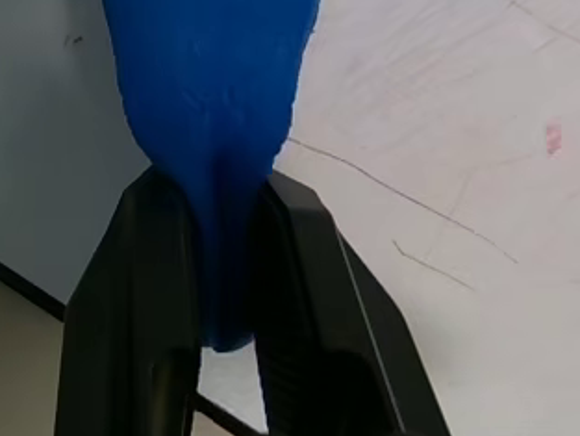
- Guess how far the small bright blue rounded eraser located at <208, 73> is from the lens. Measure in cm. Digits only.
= 10.9
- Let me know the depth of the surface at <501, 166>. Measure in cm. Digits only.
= 14.5
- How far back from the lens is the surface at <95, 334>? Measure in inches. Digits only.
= 3.4
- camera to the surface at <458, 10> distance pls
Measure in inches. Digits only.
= 5.2
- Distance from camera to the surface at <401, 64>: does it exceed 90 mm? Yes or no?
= yes
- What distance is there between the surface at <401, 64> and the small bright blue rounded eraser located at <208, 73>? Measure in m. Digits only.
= 0.044
